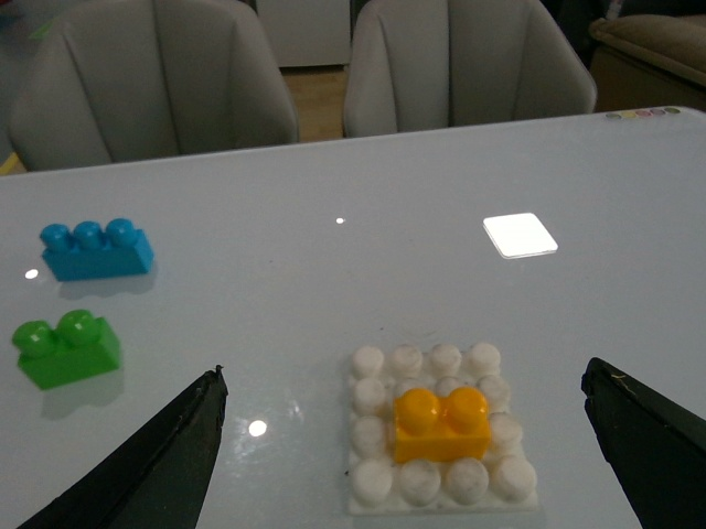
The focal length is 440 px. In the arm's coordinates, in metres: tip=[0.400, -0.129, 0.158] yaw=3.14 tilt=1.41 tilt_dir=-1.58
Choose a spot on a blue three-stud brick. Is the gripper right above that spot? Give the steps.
Blue three-stud brick: pixel (93, 250)
Going straight down, the gripper lands: below the picture
Gap right in the picture ≈ -0.266 m
Gap up in the picture ≈ 0.294 m
Picture right, in the arm's axes = (cos(yaw), sin(yaw)) = (cos(3.14), sin(3.14)) = (-1.000, 0.002)
Picture up, in the arm's axes = (-sin(yaw), cos(yaw)) = (-0.002, -1.000)
Move = gap right × picture right + gap up × picture up = -0.266 × (-1.000, 0.002) + 0.294 × (-0.002, -1.000) = (0.265, -0.295) m
New position = tip + move = (0.400, -0.129) + (0.265, -0.295) = (0.665, -0.424) m
Distance to move = √(0.265² + (-0.295)²) = 0.397 m
Lined up (within 0.02 m)? 0.397 ≥ 0.02, so no
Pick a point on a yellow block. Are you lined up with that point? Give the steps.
Yellow block: pixel (441, 424)
Going straight down, the gripper lands: below the picture
Gap right in the picture ≈ 0.056 m
Gap up in the picture ≈ 0.096 m
Picture right, in the arm's axes = (cos(yaw), sin(yaw)) = (cos(3.14), sin(3.14)) = (-1.000, 0.002)
Picture up, in the arm's axes = (-sin(yaw), cos(yaw)) = (-0.002, -1.000)
Move = gap right × picture right + gap up × picture up = 0.056 × (-1.000, 0.002) + 0.096 × (-0.002, -1.000) = (-0.056, -0.096) m
New position = tip + move = (0.400, -0.129) + (-0.056, -0.096) = (0.344, -0.225) m
Distance to move = √((-0.056)² + (-0.096)²) = 0.111 m
Lined up (within 0.02 m)? 0.111 ≥ 0.02, so no
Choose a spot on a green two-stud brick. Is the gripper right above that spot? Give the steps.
Green two-stud brick: pixel (66, 349)
Going straight down, the gripper lands: below the picture
Gap right in the picture ≈ -0.234 m
Gap up in the picture ≈ 0.170 m
Picture right, in the arm's axes = (cos(yaw), sin(yaw)) = (cos(3.14), sin(3.14)) = (-1.000, 0.002)
Picture up, in the arm's axes = (-sin(yaw), cos(yaw)) = (-0.002, -1.000)
Move = gap right × picture right + gap up × picture up = -0.234 × (-1.000, 0.002) + 0.170 × (-0.002, -1.000) = (0.234, -0.170) m
New position = tip + move = (0.400, -0.129) + (0.234, -0.170) = (0.634, -0.299) m
Distance to move = √(0.234² + (-0.170)²) = 0.289 m
Lined up (within 0.02 m)? 0.289 ≥ 0.02, so no
